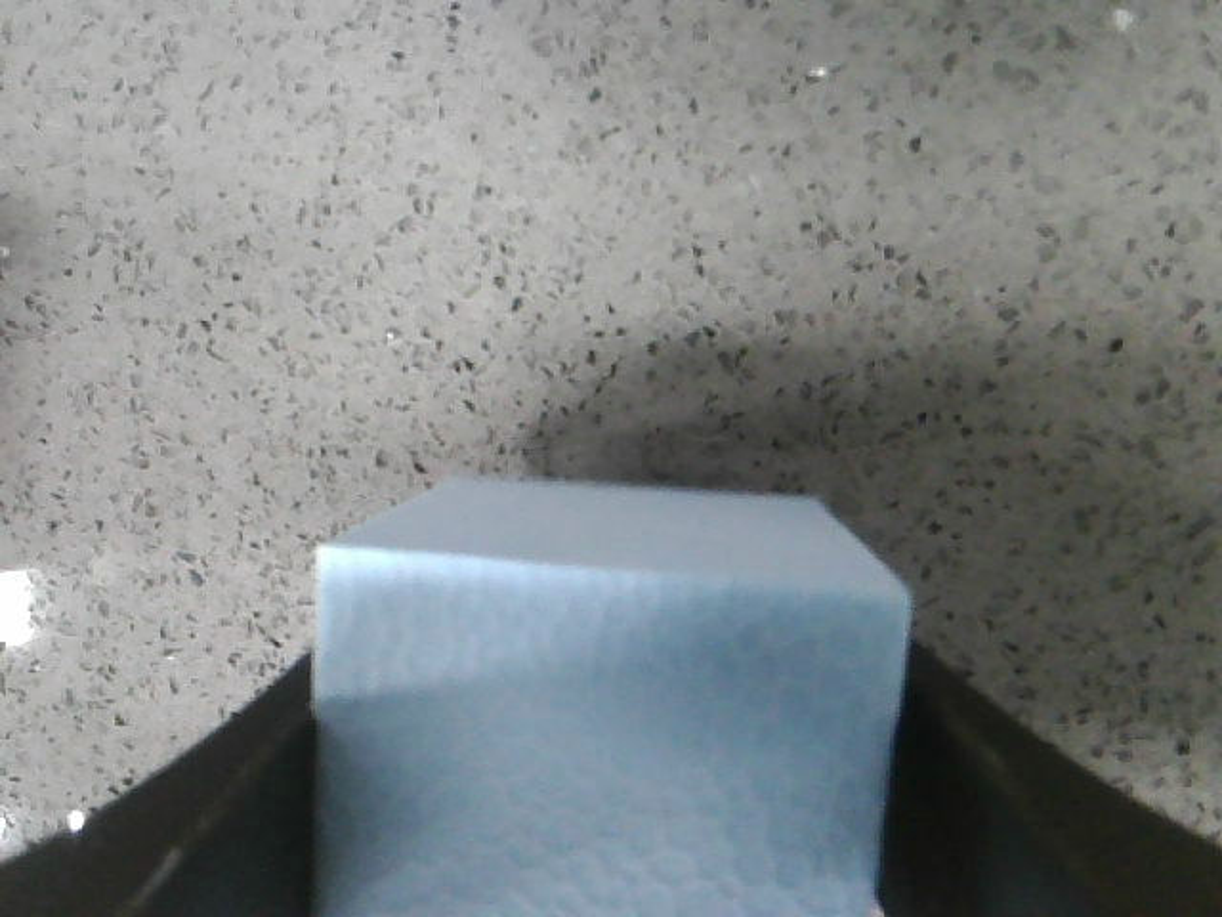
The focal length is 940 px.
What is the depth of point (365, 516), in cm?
17.8
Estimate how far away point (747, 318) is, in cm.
16.3
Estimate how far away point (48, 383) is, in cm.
18.8
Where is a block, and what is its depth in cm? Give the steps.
Pixel: (608, 669)
Edge pixels: (314, 698), (902, 698)
Size in pixels = 902 − 314 = 588 px
Actual size ≈ 5.6 cm
Depth = focal length × actual size / size in pixels = 940 × 5.6 / 588 = 9.0 cm
